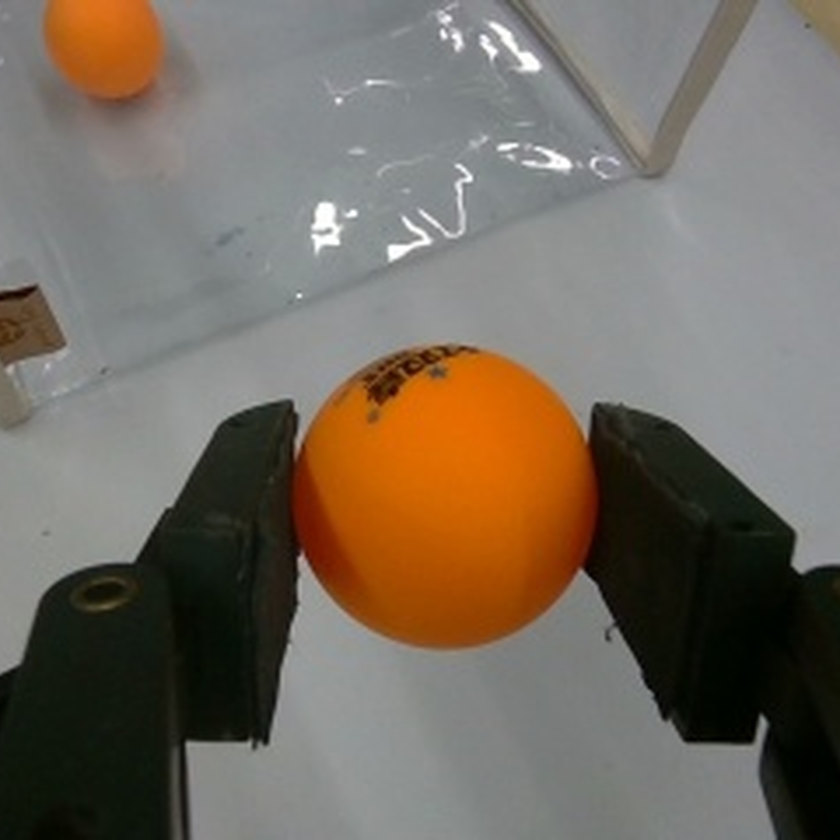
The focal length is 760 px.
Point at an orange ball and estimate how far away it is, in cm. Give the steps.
Pixel: (89, 61)
Edges: (50, 49), (162, 49)
Span in pixels = 162 − 50 = 112 px
Real span ≈ 3.7 cm
Distance = focal length × real span ÷ span in pixels = 760 × 3.7 ÷ 112 = 25.1 cm
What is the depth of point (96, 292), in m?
0.25
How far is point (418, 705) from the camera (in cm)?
20.7
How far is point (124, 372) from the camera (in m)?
0.24
